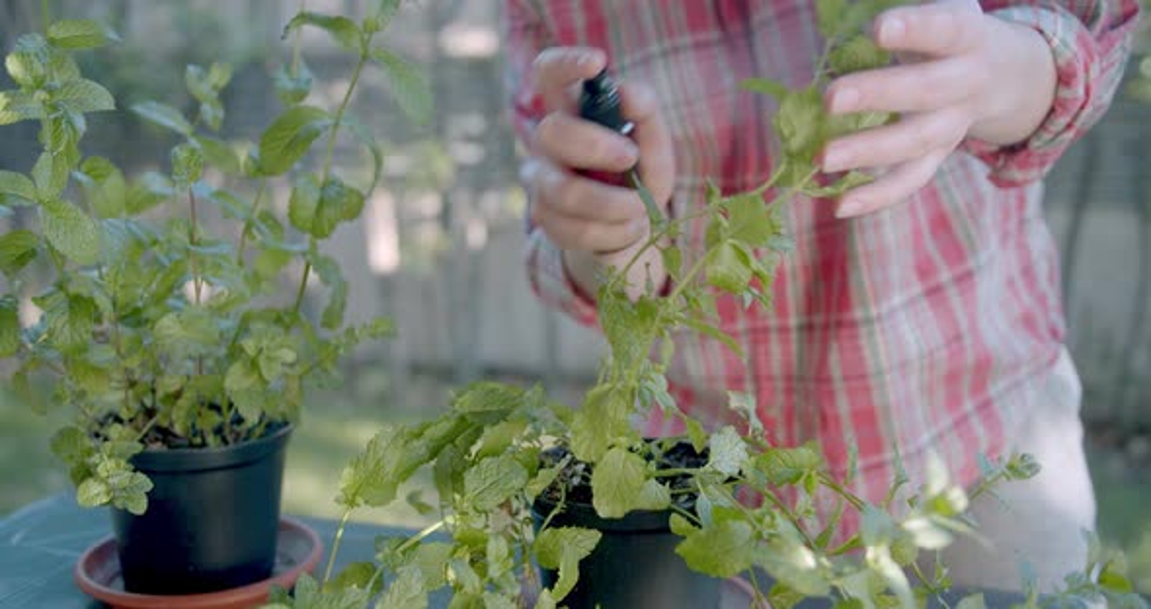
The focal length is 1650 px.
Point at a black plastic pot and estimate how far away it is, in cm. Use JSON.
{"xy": [205, 518], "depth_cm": 114.1}
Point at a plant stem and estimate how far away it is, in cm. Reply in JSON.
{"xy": [328, 161], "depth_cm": 114.0}
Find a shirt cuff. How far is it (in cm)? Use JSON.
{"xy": [1064, 104], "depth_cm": 125.7}
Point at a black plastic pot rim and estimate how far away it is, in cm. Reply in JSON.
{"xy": [211, 455], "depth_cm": 112.7}
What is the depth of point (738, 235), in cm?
90.5
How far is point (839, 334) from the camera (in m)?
1.434
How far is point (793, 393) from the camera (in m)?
1.478
